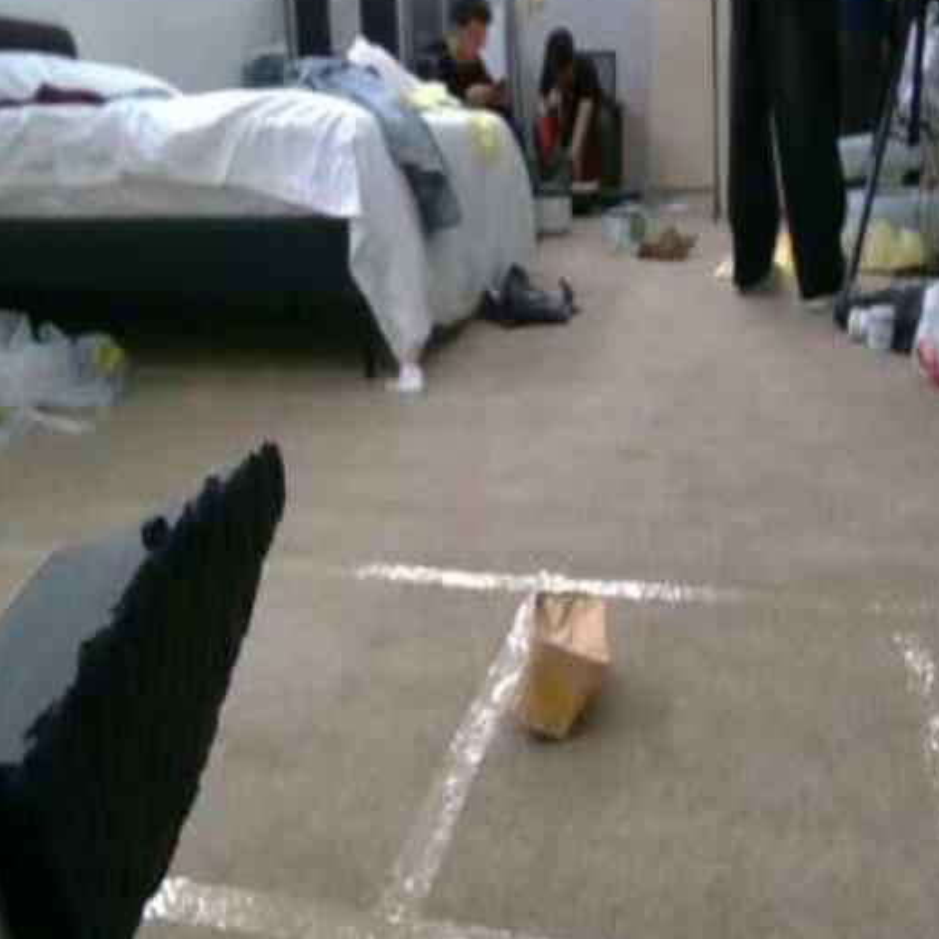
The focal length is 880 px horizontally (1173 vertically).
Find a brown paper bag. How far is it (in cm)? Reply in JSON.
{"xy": [564, 674], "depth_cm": 97.9}
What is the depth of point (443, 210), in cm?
254.5
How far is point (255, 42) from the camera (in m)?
5.049
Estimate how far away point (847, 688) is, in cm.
106.4
